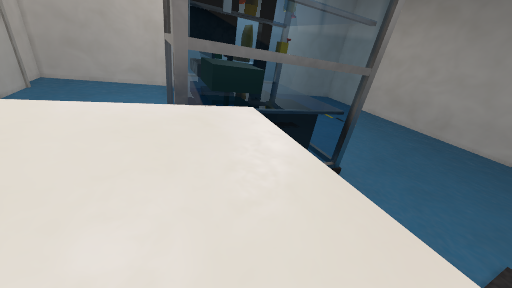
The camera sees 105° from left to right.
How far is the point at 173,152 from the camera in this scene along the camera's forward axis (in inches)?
10.34

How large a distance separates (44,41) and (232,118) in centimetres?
415.9

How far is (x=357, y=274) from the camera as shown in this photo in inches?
5.86

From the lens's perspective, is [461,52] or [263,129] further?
[461,52]

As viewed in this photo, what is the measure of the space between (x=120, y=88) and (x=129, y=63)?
0.558 metres

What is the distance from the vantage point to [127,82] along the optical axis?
349.7cm

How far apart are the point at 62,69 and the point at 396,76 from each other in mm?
5881

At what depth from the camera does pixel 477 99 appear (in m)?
2.911

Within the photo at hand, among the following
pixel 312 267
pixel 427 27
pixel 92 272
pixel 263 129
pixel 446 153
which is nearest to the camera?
pixel 92 272

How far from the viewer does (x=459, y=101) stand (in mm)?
3087

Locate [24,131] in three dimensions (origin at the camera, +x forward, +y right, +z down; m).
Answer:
(0.253, -0.298, -0.016)

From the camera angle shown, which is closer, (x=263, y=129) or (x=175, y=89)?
(x=263, y=129)

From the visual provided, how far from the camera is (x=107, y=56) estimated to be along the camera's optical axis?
3.225 meters

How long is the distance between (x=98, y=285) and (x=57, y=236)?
0.055 meters

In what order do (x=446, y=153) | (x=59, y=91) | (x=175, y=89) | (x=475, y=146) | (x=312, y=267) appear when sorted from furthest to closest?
(x=475, y=146) → (x=446, y=153) → (x=59, y=91) → (x=175, y=89) → (x=312, y=267)

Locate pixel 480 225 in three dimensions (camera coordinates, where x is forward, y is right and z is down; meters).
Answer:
(1.439, 1.646, 0.598)

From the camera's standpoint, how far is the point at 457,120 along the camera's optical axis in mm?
3119

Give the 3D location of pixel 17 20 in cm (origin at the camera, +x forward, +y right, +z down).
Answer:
(259.2, -315.0, -163.1)

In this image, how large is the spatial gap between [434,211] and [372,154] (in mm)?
902

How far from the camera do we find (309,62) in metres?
1.164

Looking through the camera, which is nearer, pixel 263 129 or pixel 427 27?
pixel 263 129

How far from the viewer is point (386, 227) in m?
0.198

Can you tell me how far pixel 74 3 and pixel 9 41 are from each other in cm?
101.3
